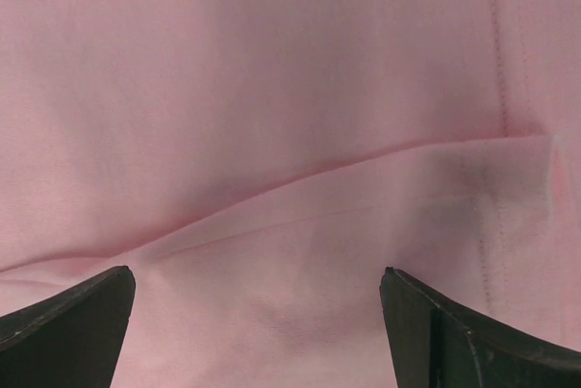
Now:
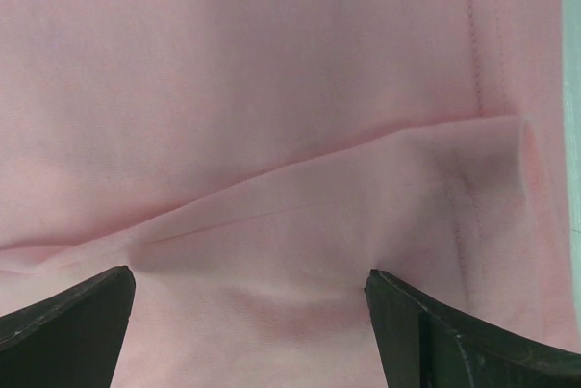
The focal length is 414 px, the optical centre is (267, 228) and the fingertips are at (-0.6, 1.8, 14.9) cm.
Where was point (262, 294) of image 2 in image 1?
[284, 303]
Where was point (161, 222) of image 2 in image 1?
[184, 233]
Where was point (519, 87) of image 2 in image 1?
[545, 108]
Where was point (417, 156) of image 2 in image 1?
[442, 170]
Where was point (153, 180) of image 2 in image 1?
[176, 194]
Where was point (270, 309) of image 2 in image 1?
[293, 318]
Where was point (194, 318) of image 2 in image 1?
[219, 327]
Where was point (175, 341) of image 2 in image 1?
[201, 350]
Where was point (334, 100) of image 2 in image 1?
[354, 116]
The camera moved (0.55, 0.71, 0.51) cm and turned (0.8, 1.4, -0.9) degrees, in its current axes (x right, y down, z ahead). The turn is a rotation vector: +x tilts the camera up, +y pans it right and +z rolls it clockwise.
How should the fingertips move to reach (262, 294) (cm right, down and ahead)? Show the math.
Same point in image 1: (284, 303)
Lens distortion: small
Without the rotation = (284, 303) rotated by (-0.8, -1.4, 0.9) degrees = (273, 309)
Disparity in y = 309 - 294 = 15 px
Pixels from centre = 309 - 228 = 81 px
Depth = (focal length * move down - pixels from centre * move ahead) / disparity = (414 * 0.71 - 81 * 0.51) / 15 = (293.94 - 41.31) / 15 = 252.63 / 15 = 16.8 cm
Right of the camera = (x - centre x) * depth / focal length = (262 - 267) * 16.8 / 414 = -0.2 cm
Down from the camera = (y - centre y) * depth / focal length = (294 - 228) * 16.8 / 414 = 2.7 cm
Offset = (right, down, depth) - fingertips = (-0.2, 2.7, 16.8) - (-0.6, 1.8, 14.9) = (0.4, 0.9, 1.9) cm
Would closing now pinch that exact spot? no
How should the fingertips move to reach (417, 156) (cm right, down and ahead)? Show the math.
Same point in image 1: (442, 170)
Lens distortion: small
Without the rotation = (442, 170) rotated by (-0.8, -1.4, 0.9) degrees = (431, 179)
Disparity in y = 179 - 156 = 23 px
Pixels from centre = 179 - 228 = -49 px
Depth = (focal length * move down - pixels from centre * move ahead) / disparity = (414 * 0.71 - (-49) * 0.51) / 23 = (293.94 - (-24.99)) / 23 = 318.93 / 23 = 13.9 cm
Right of the camera = (x - centre x) * depth / focal length = (417 - 267) * 13.9 / 414 = 5.0 cm
Down from the camera = (y - centre y) * depth / focal length = (156 - 228) * 13.9 / 414 = -2.4 cm
Offset = (right, down, depth) - fingertips = (5.0, -2.4, 13.9) - (-0.6, 1.8, 14.9) = (5.6, -4.2, -1.0) cm
Would closing now pinch that exact spot? no
